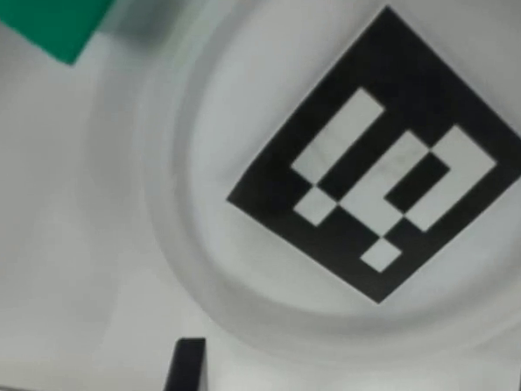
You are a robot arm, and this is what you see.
Estimate how far from the lens the black-and-white square marker is. (in centimeters)
I'd estimate 15.5 cm.
What's the grasp width for the black-and-white square marker? (in centimeters)
Looks like 5.6 cm.
